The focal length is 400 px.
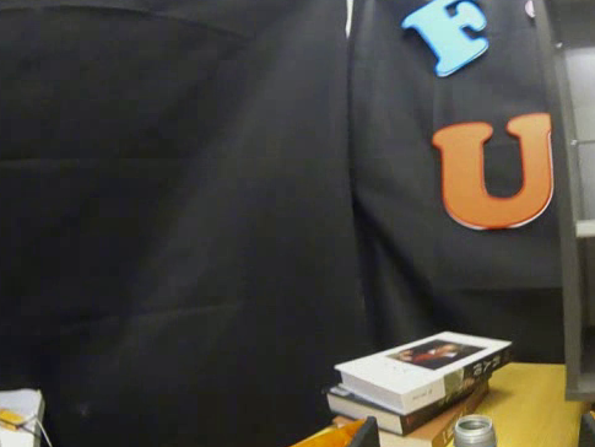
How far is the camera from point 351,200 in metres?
1.020

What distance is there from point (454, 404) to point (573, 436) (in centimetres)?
19.0

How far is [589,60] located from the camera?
495mm

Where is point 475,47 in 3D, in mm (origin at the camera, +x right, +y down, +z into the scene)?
(409, -541, 868)

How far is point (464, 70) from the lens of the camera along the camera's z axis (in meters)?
0.883

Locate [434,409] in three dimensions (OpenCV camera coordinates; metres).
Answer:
(0.170, 0.299, 0.474)

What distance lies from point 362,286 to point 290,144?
0.450m

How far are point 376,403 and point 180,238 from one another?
577 millimetres

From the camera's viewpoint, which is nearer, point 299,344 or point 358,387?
point 358,387

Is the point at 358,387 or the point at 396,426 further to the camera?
the point at 358,387

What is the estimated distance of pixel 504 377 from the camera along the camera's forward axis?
0.621 metres

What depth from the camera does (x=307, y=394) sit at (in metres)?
0.906

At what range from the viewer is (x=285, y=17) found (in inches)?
39.56

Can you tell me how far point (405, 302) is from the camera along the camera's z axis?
941 millimetres

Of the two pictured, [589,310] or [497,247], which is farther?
[497,247]

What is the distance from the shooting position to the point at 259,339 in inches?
35.15

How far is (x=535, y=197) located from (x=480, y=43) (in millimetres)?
511

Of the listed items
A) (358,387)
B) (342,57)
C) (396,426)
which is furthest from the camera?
(342,57)

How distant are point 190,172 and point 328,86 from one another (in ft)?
1.502

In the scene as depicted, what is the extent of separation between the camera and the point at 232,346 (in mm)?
868

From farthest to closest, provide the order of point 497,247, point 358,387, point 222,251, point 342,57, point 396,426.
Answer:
point 342,57 > point 222,251 > point 497,247 > point 358,387 > point 396,426

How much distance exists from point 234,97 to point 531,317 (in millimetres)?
907

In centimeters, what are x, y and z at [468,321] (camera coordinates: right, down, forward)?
(38.1, 25.9, 81.4)
